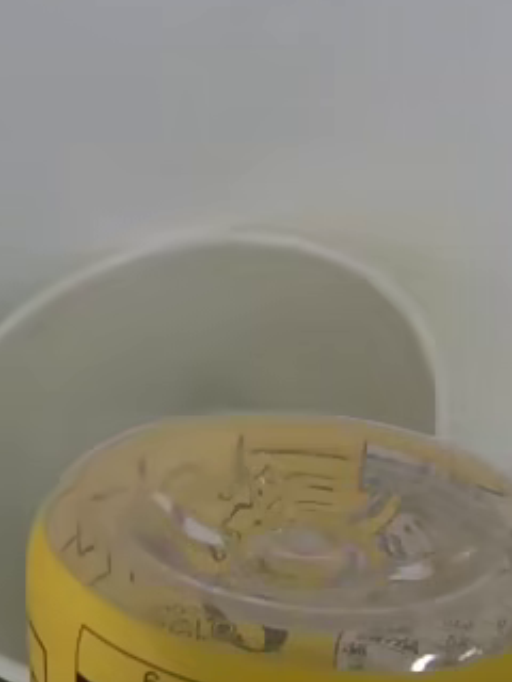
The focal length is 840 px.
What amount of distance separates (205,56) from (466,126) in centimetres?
10.5

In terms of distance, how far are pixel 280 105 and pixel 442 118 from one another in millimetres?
64

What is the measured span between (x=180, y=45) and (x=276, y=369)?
0.153m

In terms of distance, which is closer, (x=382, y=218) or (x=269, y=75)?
(x=269, y=75)

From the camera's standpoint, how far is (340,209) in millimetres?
367

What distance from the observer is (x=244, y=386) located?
16.28 inches

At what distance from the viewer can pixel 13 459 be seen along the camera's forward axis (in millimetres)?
365

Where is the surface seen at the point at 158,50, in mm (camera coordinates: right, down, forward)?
(-35, -104, 312)

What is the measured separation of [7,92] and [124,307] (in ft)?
0.340

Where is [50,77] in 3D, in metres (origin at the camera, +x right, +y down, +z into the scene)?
(-0.076, -0.096, 0.318)

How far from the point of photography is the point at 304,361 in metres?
0.385

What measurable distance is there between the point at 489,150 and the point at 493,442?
20.9cm

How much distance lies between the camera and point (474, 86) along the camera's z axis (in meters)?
0.327

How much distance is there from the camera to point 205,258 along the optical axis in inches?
14.52

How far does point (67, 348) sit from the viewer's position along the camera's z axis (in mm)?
378

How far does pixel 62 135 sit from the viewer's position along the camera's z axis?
0.336m

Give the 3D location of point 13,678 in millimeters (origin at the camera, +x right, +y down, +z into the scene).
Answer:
(-74, 103, 247)

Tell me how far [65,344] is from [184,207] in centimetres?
8.1

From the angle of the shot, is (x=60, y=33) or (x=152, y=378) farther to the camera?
(x=152, y=378)

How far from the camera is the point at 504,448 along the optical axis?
0.502 metres
